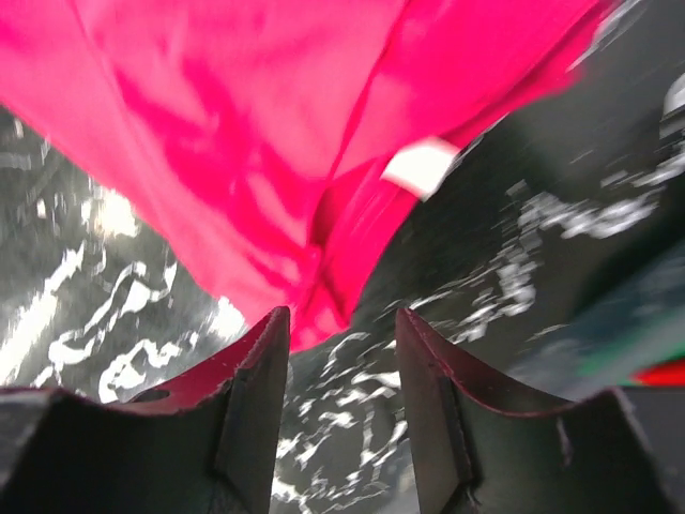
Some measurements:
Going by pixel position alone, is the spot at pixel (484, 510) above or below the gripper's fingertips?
below
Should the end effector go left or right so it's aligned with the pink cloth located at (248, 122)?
left
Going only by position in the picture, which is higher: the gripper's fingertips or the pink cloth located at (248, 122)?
the pink cloth located at (248, 122)
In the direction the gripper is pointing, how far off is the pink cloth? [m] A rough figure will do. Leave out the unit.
0.12
